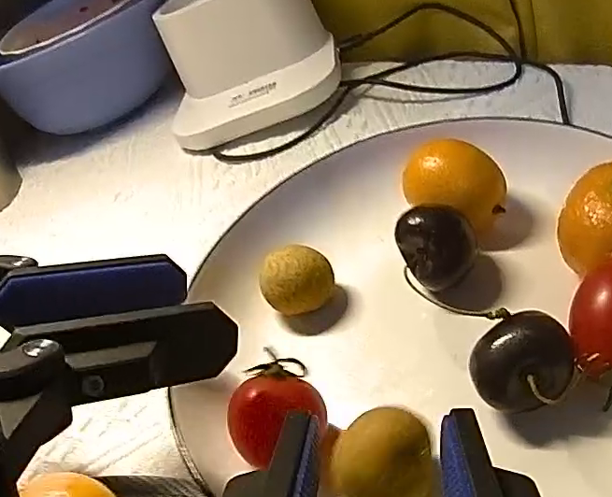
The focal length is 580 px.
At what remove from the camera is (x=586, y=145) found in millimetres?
190

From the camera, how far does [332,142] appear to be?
0.29 meters

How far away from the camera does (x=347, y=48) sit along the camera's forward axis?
0.34m

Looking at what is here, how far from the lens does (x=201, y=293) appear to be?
0.628 ft

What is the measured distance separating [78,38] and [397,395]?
0.895 ft

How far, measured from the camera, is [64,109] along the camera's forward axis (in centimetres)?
35.1

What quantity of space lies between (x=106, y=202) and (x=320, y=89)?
0.438 ft

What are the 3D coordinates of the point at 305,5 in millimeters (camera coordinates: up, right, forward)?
(143, -3, 319)

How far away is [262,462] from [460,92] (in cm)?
22.2

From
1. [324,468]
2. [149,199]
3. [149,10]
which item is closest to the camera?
[324,468]

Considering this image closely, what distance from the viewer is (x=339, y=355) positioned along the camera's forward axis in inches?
7.19

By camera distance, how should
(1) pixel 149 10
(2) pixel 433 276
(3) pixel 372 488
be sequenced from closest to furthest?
1. (3) pixel 372 488
2. (2) pixel 433 276
3. (1) pixel 149 10

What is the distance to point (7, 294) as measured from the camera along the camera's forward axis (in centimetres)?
14.0

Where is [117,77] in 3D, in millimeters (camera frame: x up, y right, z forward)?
(110, -123, 346)

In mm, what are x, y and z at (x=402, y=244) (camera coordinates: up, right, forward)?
(1, 30, 181)

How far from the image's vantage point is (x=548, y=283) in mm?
176

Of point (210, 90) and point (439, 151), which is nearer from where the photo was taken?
point (439, 151)

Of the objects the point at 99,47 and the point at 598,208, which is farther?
the point at 99,47

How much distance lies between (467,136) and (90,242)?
0.19 meters

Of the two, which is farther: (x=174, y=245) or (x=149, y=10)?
(x=149, y=10)

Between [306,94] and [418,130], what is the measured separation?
95 millimetres

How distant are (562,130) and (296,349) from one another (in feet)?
0.41

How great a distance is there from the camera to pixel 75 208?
317mm
